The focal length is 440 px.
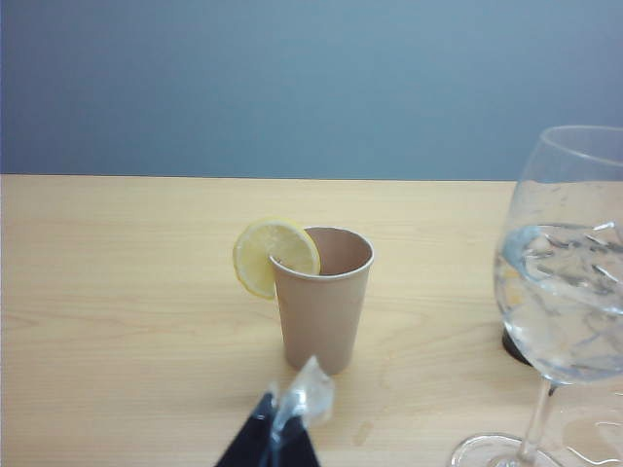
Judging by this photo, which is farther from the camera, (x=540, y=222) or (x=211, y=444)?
(x=211, y=444)

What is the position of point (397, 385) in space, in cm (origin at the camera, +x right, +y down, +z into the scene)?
(5.7, 11.0, 32.2)

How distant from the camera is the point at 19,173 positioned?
704 millimetres

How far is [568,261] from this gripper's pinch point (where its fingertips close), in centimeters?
12.7

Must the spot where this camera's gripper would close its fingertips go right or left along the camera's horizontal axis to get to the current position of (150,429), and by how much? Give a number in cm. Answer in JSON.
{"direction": "left", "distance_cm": 9.9}

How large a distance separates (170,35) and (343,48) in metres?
0.242

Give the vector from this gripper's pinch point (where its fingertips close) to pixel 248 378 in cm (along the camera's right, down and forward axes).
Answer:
(-4.3, 6.8, 22.9)

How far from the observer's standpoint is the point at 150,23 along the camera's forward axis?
612 millimetres

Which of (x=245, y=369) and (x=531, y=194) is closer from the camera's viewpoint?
(x=531, y=194)

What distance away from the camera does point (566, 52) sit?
64.8 centimetres

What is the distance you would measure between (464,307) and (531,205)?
0.825ft

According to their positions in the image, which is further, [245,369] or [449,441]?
[245,369]

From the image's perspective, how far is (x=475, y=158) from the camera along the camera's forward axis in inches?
28.19

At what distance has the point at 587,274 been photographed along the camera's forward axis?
0.161m

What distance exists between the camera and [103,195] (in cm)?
63.6

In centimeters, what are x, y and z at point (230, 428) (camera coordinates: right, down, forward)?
(-5.8, 12.5, 28.6)

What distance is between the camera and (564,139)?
187 mm

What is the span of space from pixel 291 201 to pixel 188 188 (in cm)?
16.4

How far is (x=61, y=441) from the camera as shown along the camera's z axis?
274 mm

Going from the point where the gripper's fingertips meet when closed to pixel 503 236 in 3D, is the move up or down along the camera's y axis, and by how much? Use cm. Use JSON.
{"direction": "up", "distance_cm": 3.7}

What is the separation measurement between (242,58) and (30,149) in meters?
0.361

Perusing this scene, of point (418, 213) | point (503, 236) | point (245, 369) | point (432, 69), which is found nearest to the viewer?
point (503, 236)

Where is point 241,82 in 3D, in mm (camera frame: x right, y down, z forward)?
(-114, -224, 651)

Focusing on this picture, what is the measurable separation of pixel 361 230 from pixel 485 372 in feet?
0.838

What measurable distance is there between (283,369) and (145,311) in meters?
0.144

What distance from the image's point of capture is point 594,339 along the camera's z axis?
165 millimetres

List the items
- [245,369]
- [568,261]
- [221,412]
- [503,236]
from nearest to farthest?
[568,261] → [503,236] → [221,412] → [245,369]
